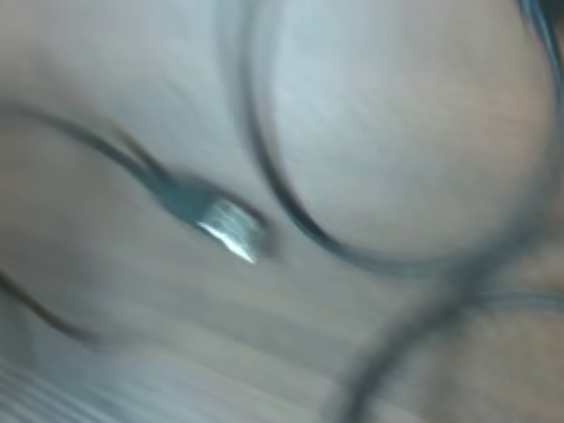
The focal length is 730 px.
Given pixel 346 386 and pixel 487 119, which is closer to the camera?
pixel 487 119

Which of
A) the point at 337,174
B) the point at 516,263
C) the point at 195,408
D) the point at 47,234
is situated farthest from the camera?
the point at 47,234

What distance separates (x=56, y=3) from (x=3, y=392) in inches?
6.35

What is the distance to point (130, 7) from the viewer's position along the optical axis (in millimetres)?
253

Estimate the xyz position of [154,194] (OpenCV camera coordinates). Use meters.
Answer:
(-0.044, -0.006, 0.254)

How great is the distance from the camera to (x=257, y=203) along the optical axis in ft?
0.758

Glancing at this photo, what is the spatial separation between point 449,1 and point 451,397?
4.31 inches

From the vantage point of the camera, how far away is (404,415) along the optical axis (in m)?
0.210

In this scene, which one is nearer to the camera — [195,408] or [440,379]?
[440,379]

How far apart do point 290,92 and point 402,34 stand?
1.55 inches

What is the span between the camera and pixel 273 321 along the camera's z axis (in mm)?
232

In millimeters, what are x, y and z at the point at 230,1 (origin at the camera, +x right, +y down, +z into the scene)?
(-16, -68, 231)

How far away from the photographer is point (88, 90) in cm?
26.7

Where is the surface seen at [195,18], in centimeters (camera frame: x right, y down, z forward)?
(-2.9, -6.4, 23.8)

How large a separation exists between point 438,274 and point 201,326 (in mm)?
87

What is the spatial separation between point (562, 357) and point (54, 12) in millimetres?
213

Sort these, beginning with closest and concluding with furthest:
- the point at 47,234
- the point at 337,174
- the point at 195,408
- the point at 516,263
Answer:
the point at 516,263 < the point at 337,174 < the point at 195,408 < the point at 47,234

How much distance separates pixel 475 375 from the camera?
0.650 feet

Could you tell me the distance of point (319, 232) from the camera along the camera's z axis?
22.0cm

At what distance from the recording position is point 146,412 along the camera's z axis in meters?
0.264

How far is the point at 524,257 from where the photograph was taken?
188mm

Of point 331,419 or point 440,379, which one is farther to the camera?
point 331,419
